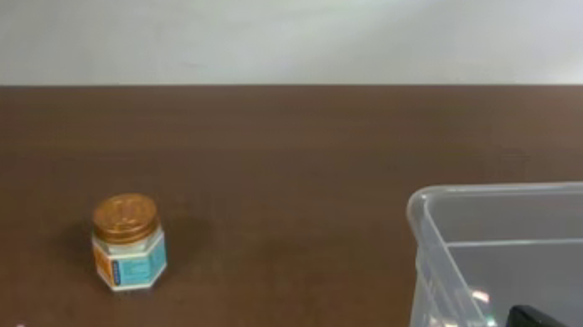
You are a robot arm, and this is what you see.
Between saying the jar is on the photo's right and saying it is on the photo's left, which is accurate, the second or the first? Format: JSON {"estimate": "the second"}
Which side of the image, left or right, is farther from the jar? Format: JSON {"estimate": "right"}
